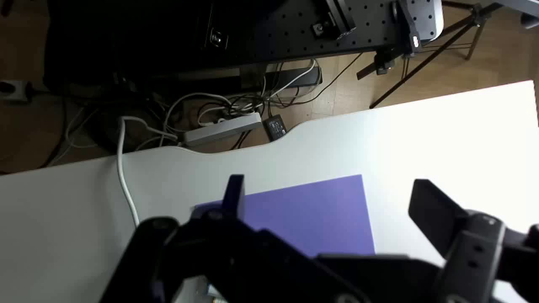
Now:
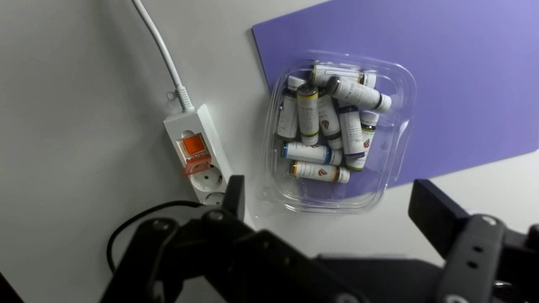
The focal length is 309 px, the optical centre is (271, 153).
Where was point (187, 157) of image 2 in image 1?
hidden
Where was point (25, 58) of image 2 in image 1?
[37, 211]
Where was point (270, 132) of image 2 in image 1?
hidden
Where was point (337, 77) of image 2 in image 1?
hidden
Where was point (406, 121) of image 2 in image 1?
hidden
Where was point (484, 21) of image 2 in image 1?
[337, 215]
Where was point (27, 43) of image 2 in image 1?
[42, 202]
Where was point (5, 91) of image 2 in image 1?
[13, 231]
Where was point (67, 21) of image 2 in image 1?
[74, 191]
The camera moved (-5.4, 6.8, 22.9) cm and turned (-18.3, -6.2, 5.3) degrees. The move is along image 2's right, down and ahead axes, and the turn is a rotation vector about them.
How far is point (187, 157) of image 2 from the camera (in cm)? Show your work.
Match in image 1: hidden, so can't triangulate
Depth ~ 38.4 cm
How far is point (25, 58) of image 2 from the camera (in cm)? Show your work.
Match in image 1: (37, 211)
Lens distortion: small
Corrected for the turn = (37, 211) rotated by (18.3, 6.2, -5.3) degrees = (91, 129)
Shift in y = 129 - 58 = 71 px
Pixels from centre = 129 - 153 = -24 px
Depth = (focal length * move down - pixels from centre * move ahead) / shift = (309 * 6.8 - (-24) * 22.9) / 71 = (2101.2 - (-549.6)) / 71 = 2650.8 / 71 = 37.3 cm
